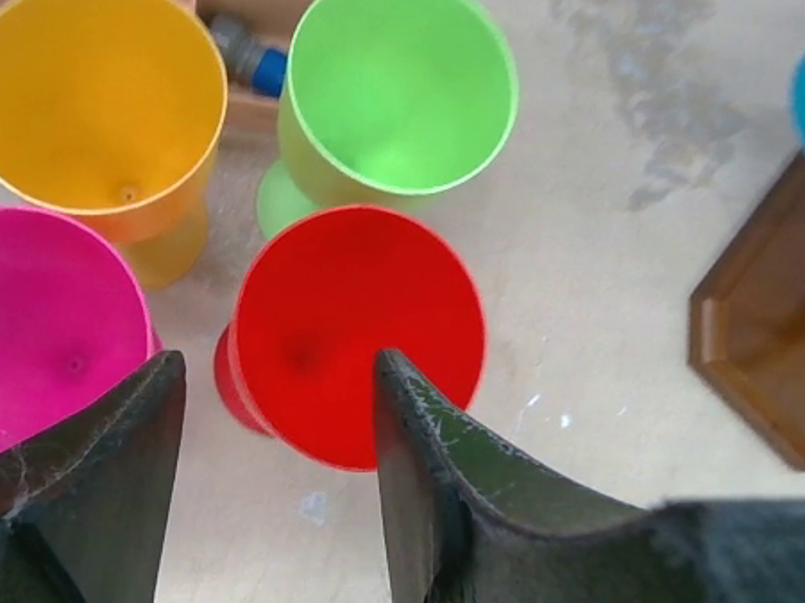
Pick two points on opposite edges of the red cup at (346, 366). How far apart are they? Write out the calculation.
Actual span ≈ 8.3 cm
Edges: (310, 457), (407, 218)
Apparent span = √((407 - 310)² + (457 - 218)²) = 258 px
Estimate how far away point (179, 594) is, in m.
0.343
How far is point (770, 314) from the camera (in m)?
0.418
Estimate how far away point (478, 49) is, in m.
0.259
